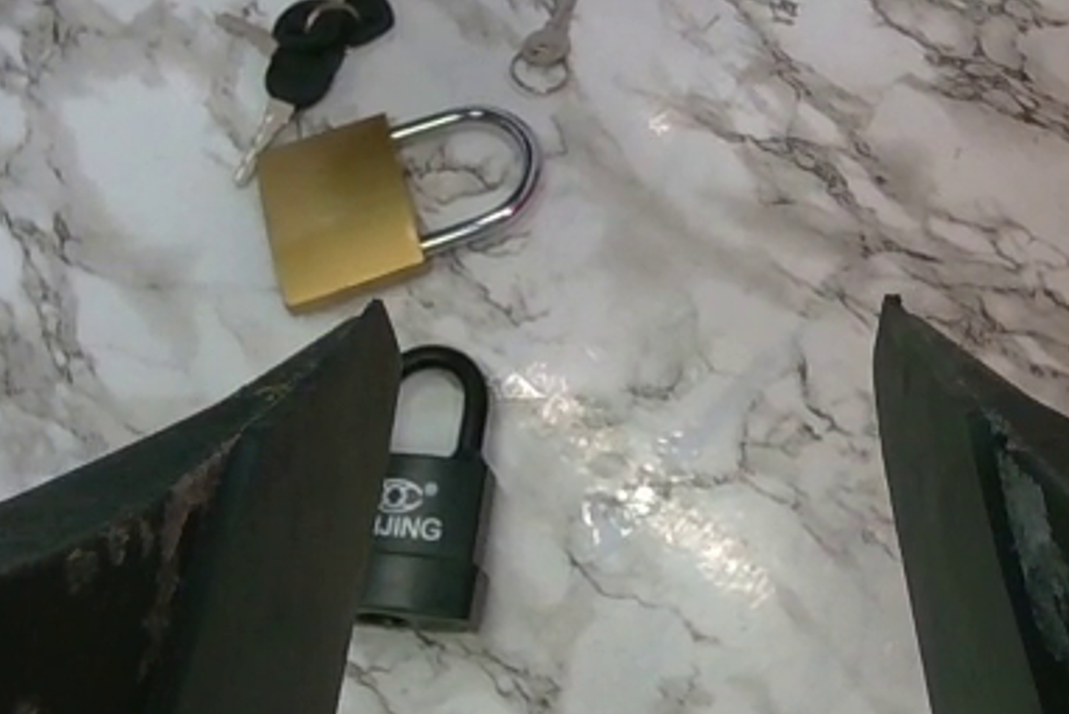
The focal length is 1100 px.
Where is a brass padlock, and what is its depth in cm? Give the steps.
Position in the image: (342, 222)
Edges: (270, 236), (539, 151)
Span in pixels = √((539 - 270)² + (236 - 151)²) = 282 px
True span ≈ 9.9 cm
Distance from the camera = focal length · true span / span in pixels = 1100 · 9.9 / 282 = 38.6 cm
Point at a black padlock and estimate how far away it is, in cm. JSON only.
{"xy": [423, 586], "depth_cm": 31.5}
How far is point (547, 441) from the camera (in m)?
0.361
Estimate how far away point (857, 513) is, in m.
0.343
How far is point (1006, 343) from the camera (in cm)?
36.5
